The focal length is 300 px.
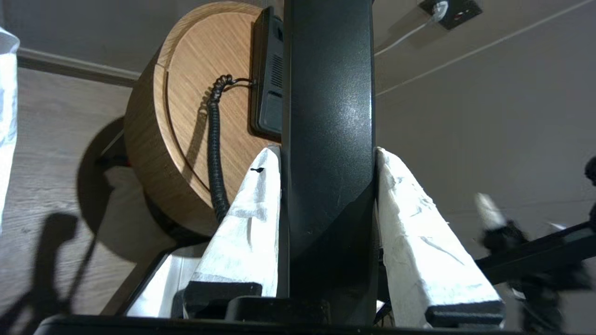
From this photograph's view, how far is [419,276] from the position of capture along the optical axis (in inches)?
2.42

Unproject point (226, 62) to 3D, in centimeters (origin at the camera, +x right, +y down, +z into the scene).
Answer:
(-11.2, -17.0, 46.4)

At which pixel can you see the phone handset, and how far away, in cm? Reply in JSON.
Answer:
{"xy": [328, 117], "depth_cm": 9.9}

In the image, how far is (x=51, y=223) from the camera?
2.405ft

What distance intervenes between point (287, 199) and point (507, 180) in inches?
39.21

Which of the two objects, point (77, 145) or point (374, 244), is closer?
point (374, 244)

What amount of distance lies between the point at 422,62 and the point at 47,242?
121.4 centimetres

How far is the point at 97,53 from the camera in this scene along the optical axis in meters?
0.730

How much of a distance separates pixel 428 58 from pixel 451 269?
1123mm

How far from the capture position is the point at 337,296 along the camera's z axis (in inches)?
3.82

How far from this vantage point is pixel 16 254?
2.246 feet

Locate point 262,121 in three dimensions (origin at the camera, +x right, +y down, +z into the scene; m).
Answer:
(-0.056, -0.078, 0.463)

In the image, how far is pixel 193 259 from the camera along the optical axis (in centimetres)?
70.4

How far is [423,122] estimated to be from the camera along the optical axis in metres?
1.085

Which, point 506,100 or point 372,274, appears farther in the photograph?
point 506,100

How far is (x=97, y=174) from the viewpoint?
81.4 centimetres

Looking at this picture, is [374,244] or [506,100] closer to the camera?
[374,244]

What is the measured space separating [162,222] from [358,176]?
94.4 cm
